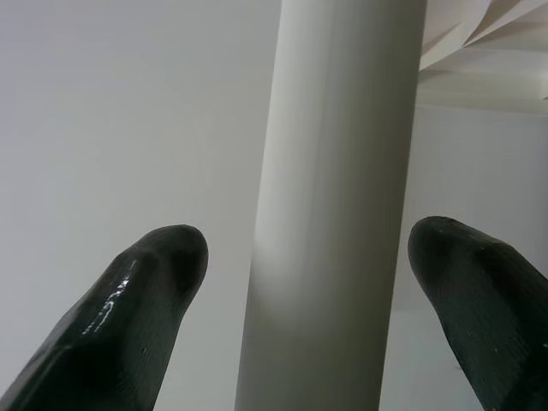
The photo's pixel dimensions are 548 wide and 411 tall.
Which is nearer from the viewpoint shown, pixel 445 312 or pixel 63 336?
pixel 63 336

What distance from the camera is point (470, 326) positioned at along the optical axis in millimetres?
74

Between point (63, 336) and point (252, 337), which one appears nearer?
point (63, 336)

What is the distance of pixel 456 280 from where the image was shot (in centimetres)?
7.9

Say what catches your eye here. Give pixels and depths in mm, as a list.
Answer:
- white leg (334,206): 74 mm

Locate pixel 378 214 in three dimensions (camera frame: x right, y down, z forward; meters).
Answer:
(0.022, 0.002, 0.075)

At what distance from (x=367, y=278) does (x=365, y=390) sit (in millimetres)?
24

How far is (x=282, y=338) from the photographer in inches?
2.92

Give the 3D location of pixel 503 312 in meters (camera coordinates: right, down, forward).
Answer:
(0.042, 0.020, 0.064)

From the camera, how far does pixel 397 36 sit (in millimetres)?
77

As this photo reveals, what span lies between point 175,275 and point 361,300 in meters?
0.04

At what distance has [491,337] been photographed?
67 millimetres

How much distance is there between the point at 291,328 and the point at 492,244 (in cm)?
4.6

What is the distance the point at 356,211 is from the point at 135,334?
49 millimetres

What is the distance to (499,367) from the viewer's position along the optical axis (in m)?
0.07

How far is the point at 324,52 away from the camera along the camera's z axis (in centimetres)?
7.5

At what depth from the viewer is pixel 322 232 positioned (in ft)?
0.24
